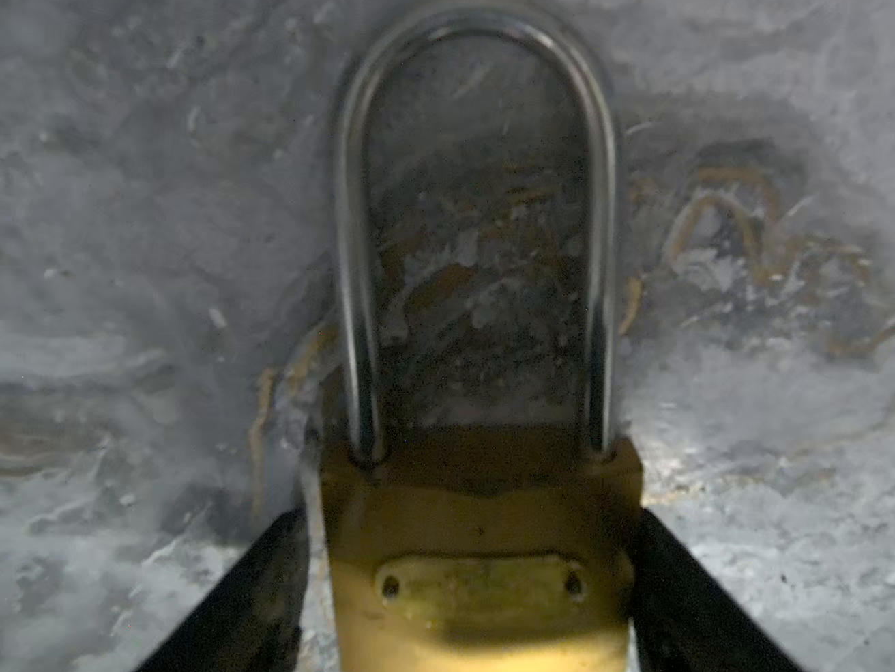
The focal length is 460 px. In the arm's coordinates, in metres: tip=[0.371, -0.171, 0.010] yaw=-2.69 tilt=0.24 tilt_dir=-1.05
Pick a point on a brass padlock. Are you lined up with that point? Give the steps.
Brass padlock: pixel (484, 632)
Where the gripper would land: (465, 541)
Error right in the picture: about 0.004 m
Error up in the picture: about -0.005 m
Picture right, in the arm's axes = (cos(yaw), sin(yaw)) = (cos(-2.69), sin(-2.69)) = (-0.900, -0.436)
Picture up, in the arm's axes = (-sin(yaw), cos(yaw)) = (0.436, -0.900)
Move = error right * picture right + error up * picture up = 0.004 * (-0.900, -0.436) + (-0.005) * (0.436, -0.900) = (-0.006, 0.003) m
Goal = tip + move = (0.371, -0.171) + (-0.006, 0.003) = (0.365, -0.168) m
Length of the move = sqrt((-0.006)^2 + 0.003^2) = 0.007 m
Lined up (within 0.02 m)? 0.007 < 0.02, so yes
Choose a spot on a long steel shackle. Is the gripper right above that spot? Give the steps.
Long steel shackle: pixel (349, 213)
Where the gripper would land: (465, 541)
Error right in the picture: about -0.020 m
Error up in the picture: about 0.063 m
Picture right, in the arm's axes = (cos(yaw), sin(yaw)) = (cos(-2.69), sin(-2.69)) = (-0.900, -0.436)
Picture up, in the arm's axes = (-sin(yaw), cos(yaw)) = (0.436, -0.900)
Move = error right * picture right + error up * picture up = -0.020 * (-0.900, -0.436) + 0.063 * (0.436, -0.900) = (0.045, -0.048) m
Goal = tip + move = (0.371, -0.171) + (0.045, -0.048) = (0.416, -0.219) m
Length of the move = sqrt(0.045^2 + (-0.048)^2) = 0.066 m
Lined up (within 0.02 m)? 0.066 >= 0.02, so no
